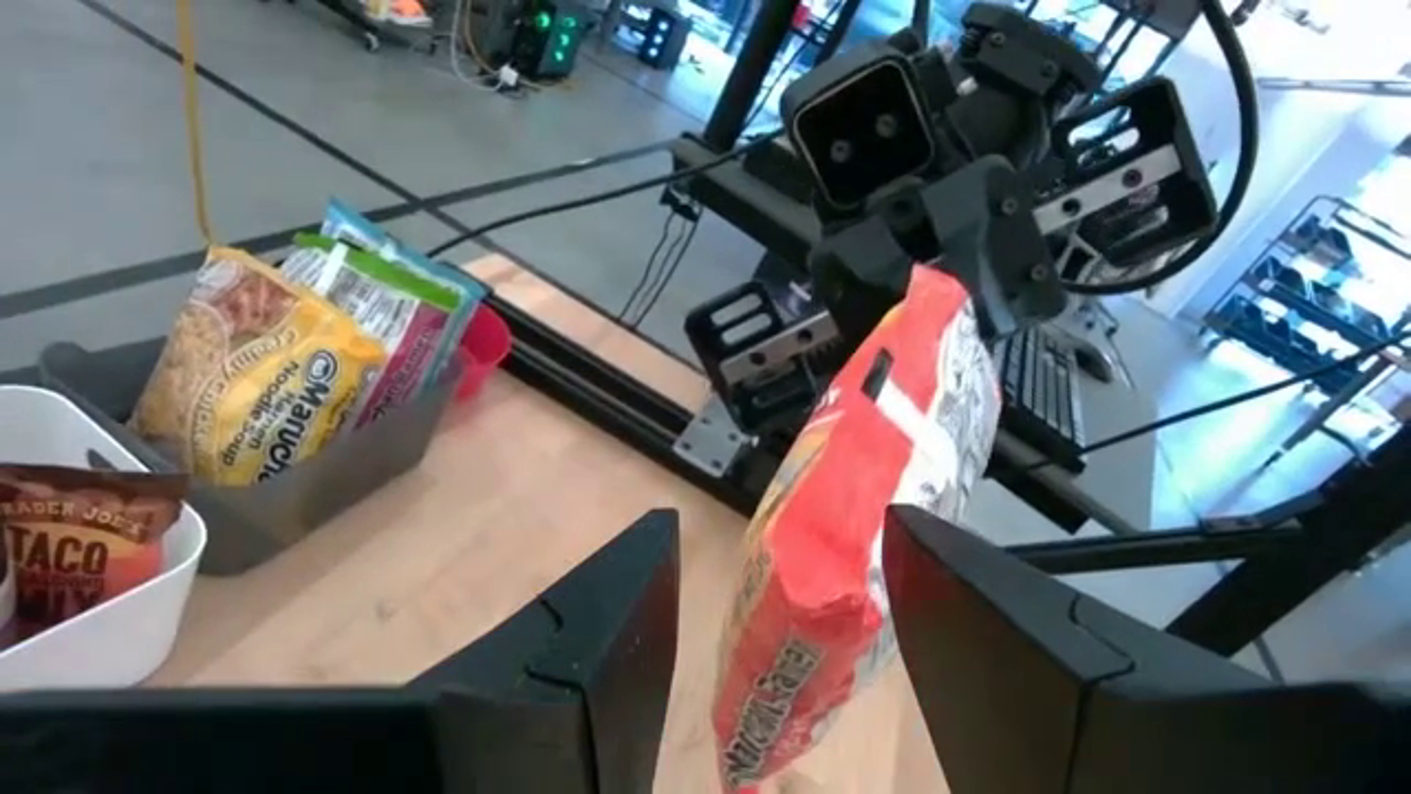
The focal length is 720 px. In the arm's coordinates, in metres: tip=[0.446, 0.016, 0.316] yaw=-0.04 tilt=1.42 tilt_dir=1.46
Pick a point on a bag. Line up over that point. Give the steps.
Bag: at (849, 530)
Where the gripper would land: (763, 549)
Offset right in the picture ≈ 0.012 m
Offset up in the picture ≈ 0.003 m
Picture right, in the arm's axes = (cos(yaw), sin(yaw)) = (cos(-0.04), sin(-0.04)) = (0.999, -0.040)
Picture up, in the arm's axes = (-sin(yaw), cos(yaw)) = (0.040, 0.999)
Move = offset right · picture right + offset up · picture up = 0.012 · (0.999, -0.040) + 0.003 · (0.040, 0.999) = (0.012, 0.003) m
Goal = tip + move = (0.446, 0.016) + (0.012, 0.003) = (0.458, 0.019) m
Length of the move = √(0.012² + 0.003²) = 0.012 m
Already lined up (within 0.02 m)? 0.012 < 0.02, so yes
